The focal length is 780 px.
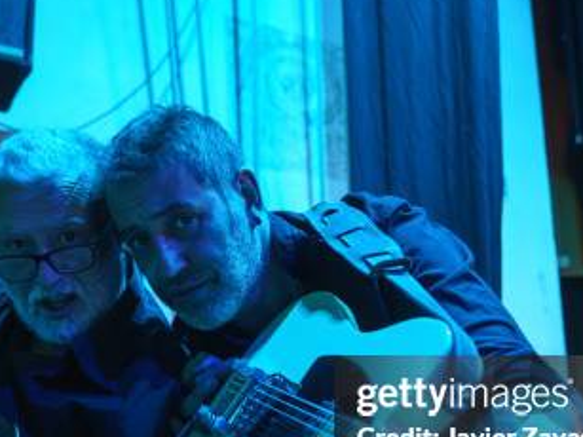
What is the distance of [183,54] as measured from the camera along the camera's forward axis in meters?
2.41

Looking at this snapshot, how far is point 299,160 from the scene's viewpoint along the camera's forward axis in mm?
2484

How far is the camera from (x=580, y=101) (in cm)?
326

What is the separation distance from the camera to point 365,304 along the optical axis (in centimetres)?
105

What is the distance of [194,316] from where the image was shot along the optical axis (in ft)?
3.70

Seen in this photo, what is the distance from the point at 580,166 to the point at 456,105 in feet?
3.90

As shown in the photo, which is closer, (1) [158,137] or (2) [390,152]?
(1) [158,137]

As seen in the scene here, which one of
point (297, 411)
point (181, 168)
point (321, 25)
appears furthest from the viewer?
point (321, 25)

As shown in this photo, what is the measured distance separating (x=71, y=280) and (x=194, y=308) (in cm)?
21

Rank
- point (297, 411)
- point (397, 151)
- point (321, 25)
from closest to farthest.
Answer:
point (297, 411), point (397, 151), point (321, 25)

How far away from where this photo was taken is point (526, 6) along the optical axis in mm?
3208

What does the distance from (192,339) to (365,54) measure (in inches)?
53.1

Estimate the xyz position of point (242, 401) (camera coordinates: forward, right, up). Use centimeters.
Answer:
(98, -6, -24)

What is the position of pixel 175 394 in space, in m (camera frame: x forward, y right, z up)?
(1.17, -0.18, -0.27)

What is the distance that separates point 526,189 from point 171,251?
2121 millimetres

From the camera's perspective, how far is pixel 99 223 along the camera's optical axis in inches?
47.6

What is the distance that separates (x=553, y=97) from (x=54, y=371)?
268 cm

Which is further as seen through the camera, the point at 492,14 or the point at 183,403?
the point at 492,14

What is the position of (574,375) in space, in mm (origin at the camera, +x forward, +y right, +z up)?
(2115, 754, -422)

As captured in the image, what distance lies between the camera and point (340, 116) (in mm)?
2566

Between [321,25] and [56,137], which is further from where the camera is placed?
[321,25]

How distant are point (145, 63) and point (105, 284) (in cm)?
127

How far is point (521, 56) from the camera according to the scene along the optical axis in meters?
3.12
